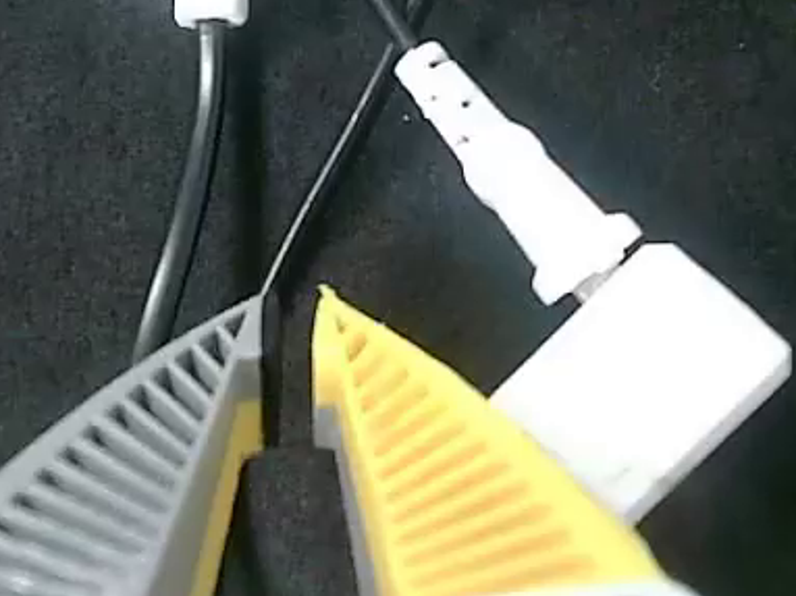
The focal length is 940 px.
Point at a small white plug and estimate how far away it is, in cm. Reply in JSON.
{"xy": [570, 239], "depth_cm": 11.9}
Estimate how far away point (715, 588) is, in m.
0.129
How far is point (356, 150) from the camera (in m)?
0.151
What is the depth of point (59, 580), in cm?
8.1
